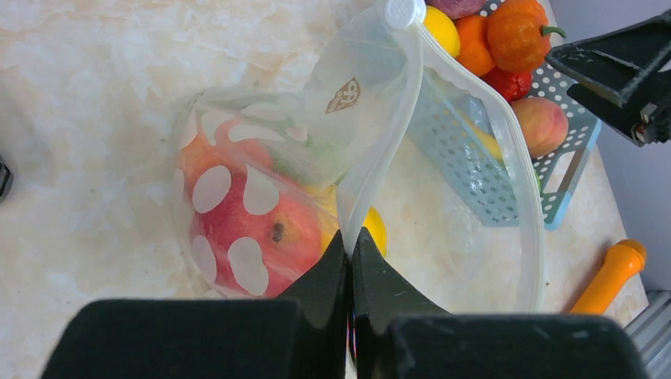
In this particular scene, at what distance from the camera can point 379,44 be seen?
16.6 centimetres

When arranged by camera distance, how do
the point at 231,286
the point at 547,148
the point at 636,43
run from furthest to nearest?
1. the point at 547,148
2. the point at 636,43
3. the point at 231,286

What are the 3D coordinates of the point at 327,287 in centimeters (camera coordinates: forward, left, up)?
(9.0, 0.2, -2.2)

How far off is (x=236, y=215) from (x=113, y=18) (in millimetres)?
229

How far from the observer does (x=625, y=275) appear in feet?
1.794

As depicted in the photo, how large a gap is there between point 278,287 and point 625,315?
628mm

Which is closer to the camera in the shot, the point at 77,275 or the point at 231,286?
the point at 231,286

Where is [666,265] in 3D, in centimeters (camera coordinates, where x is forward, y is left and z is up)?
(65.3, -57.3, -13.2)

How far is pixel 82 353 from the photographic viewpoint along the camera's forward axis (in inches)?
1.28

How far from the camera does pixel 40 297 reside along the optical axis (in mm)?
276

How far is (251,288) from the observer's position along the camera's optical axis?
0.211 metres

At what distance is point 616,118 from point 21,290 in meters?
0.498

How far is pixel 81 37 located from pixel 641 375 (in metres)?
0.386

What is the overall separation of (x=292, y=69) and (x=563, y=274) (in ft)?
1.491

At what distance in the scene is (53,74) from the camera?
302 millimetres

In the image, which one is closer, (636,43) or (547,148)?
(636,43)

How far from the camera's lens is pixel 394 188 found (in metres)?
0.429

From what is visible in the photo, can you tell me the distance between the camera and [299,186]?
0.765 ft

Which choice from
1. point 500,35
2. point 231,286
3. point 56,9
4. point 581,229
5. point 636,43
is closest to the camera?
point 231,286

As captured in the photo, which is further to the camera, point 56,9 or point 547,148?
point 547,148

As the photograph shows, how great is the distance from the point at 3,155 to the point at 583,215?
0.682m

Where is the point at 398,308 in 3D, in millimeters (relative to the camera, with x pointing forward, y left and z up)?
(35, -6, -11)

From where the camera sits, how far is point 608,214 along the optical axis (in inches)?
24.26
